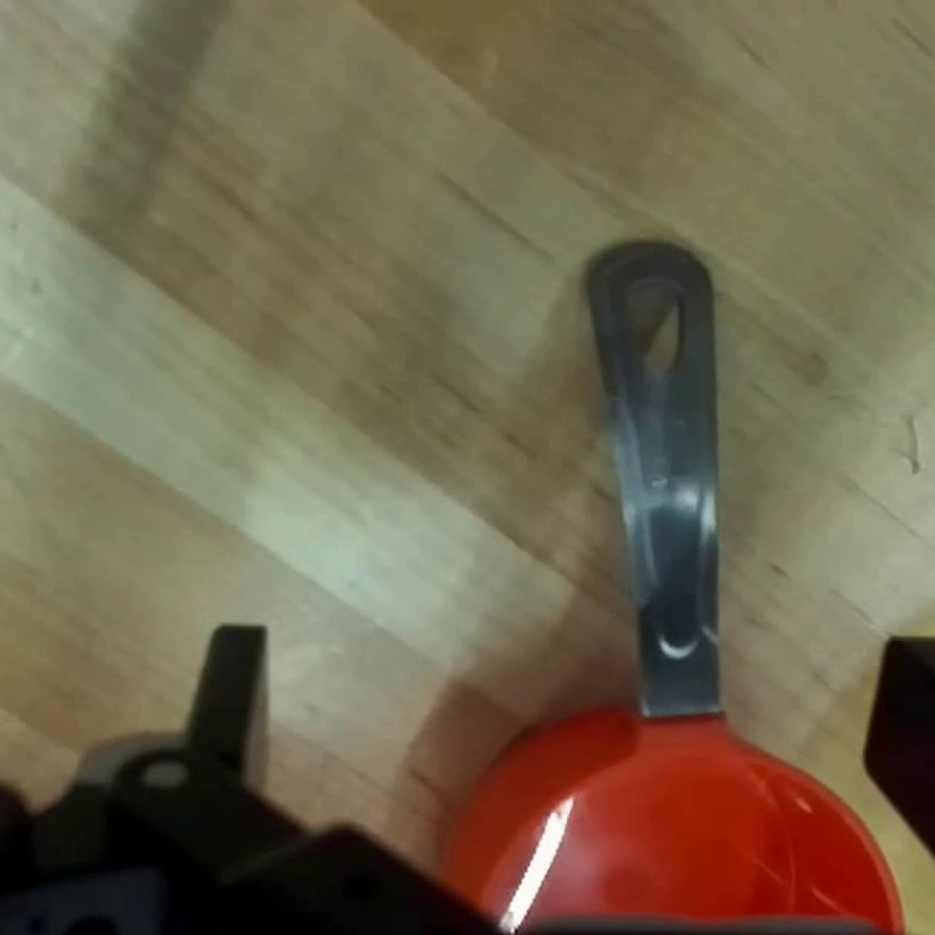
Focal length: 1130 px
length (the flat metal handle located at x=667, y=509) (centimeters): 7.7
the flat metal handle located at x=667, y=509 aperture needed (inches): 0.6
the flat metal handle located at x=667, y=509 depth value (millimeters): 180
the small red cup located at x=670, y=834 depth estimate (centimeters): 21.3
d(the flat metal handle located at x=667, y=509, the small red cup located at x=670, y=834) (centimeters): 6.9
